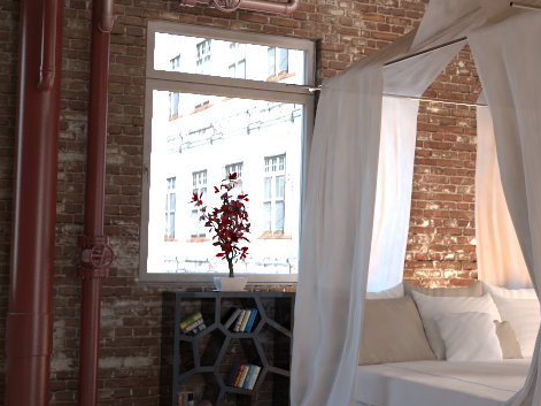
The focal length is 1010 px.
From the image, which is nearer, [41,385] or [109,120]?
[41,385]

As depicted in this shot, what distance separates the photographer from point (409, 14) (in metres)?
7.75

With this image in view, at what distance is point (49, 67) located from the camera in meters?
6.24

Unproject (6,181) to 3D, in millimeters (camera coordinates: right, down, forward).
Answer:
(-1639, -136, 6595)

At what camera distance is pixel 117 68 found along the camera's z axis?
688 cm

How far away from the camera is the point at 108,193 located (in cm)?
682

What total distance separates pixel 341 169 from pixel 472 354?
132 centimetres

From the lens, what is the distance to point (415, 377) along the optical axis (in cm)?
509

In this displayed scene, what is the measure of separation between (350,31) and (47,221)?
2658 mm

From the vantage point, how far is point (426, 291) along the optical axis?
244 inches

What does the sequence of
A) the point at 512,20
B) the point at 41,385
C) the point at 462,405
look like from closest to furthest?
1. the point at 512,20
2. the point at 462,405
3. the point at 41,385

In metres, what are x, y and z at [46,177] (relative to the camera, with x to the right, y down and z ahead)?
(-1.35, -0.15, 6.38)

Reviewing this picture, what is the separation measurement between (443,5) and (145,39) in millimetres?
2448

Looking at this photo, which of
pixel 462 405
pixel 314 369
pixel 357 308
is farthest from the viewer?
pixel 314 369

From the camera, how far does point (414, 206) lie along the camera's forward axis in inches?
303

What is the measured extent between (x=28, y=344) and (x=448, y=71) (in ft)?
12.3

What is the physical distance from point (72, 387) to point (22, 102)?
1.83 meters

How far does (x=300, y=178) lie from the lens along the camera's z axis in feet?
24.4

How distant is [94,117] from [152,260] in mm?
1071

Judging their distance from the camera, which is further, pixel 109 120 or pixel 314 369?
pixel 109 120

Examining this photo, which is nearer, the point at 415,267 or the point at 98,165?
the point at 98,165

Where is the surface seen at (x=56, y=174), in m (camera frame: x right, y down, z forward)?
(-1.31, -0.18, 6.47)

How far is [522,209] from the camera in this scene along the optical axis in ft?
13.9
